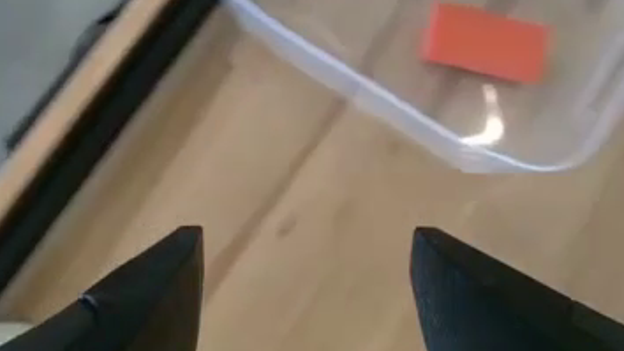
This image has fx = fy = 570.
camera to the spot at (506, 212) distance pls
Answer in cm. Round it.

31 centimeters

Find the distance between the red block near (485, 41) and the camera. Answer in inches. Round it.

12 inches

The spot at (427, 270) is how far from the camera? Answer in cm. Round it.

10 centimeters

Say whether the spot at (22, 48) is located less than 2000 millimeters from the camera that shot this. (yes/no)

Yes

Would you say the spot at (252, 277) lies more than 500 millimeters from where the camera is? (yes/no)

No

